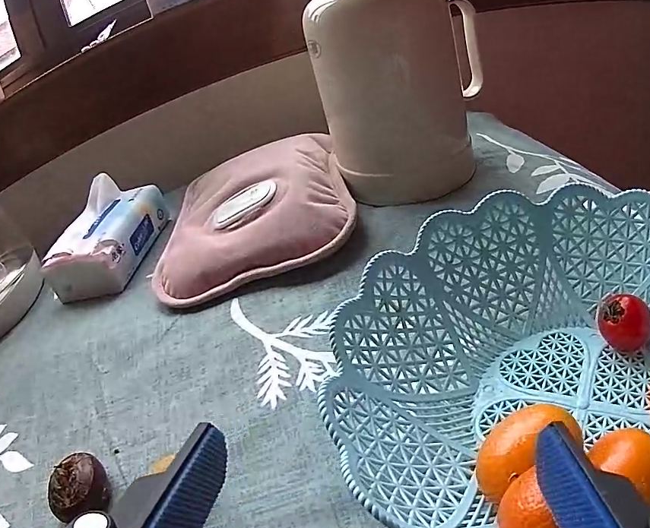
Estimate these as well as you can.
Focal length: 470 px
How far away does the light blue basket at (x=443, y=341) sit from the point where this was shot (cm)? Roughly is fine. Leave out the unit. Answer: 23
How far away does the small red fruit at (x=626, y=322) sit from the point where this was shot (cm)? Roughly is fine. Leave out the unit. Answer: 19
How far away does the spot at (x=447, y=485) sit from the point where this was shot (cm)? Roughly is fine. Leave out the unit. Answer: 16
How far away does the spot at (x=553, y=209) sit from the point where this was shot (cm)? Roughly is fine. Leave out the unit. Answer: 24
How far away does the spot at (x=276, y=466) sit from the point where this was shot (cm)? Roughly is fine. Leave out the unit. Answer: 21
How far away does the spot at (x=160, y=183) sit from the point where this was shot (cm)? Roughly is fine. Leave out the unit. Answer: 61
